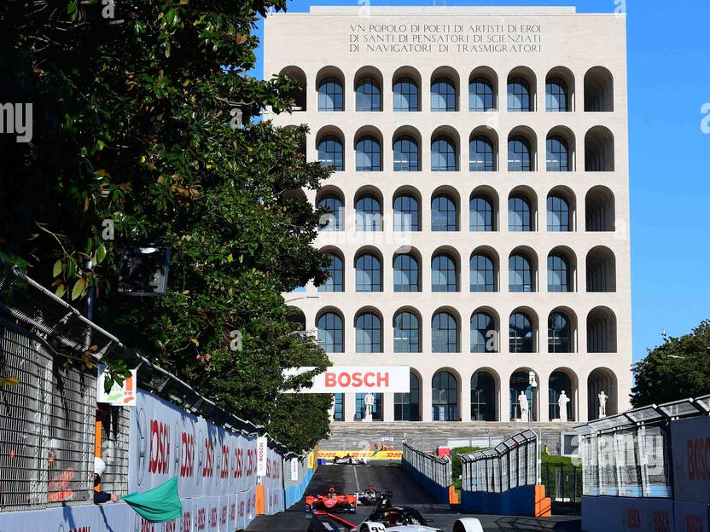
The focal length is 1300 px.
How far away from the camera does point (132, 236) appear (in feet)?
60.6

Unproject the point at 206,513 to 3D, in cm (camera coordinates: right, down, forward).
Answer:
(-308, 516, 2696)

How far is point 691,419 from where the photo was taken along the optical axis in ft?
80.3

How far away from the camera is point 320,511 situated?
155 feet

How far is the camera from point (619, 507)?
3057cm

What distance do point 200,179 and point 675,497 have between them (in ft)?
36.9

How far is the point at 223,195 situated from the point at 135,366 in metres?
12.3

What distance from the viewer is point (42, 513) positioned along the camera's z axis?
39.5 feet

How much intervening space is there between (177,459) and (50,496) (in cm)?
961

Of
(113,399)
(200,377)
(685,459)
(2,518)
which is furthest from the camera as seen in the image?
(200,377)

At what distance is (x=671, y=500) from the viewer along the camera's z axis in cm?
2575

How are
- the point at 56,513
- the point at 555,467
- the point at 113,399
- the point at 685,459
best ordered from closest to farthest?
the point at 56,513 < the point at 113,399 < the point at 685,459 < the point at 555,467

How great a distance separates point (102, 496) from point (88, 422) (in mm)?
1138

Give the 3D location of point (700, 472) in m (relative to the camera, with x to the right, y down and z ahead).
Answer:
(6.34, 3.80, 23.74)

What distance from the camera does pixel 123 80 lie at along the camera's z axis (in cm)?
1630

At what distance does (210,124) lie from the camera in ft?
83.5

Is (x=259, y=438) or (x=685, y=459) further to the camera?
(x=259, y=438)

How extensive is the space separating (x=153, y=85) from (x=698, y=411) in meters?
12.7

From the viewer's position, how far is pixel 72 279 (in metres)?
15.5

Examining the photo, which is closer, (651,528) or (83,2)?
(83,2)

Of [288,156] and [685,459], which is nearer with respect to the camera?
[685,459]

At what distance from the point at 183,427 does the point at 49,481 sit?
34.9 feet

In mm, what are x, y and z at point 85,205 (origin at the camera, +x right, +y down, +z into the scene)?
(-3051, -682, 14714)
